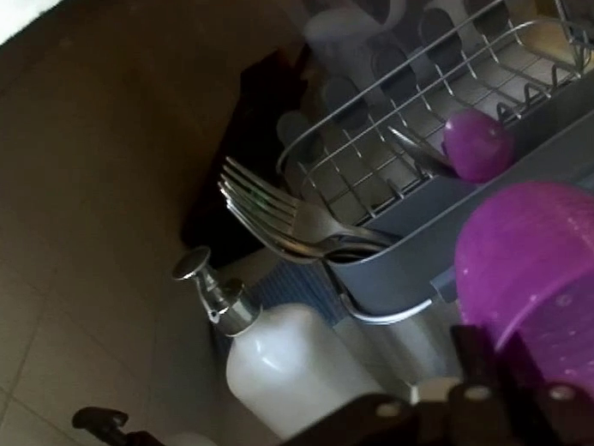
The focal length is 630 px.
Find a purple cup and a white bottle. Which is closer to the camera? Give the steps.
Purple cup: pixel (476, 135), depth ≈ 32.5 cm
White bottle: pixel (297, 375), depth ≈ 38.9 cm
Depths: 32.5 < 38.9
Answer: purple cup
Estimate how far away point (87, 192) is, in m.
0.615
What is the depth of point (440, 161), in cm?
35.8
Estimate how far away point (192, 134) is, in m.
1.202
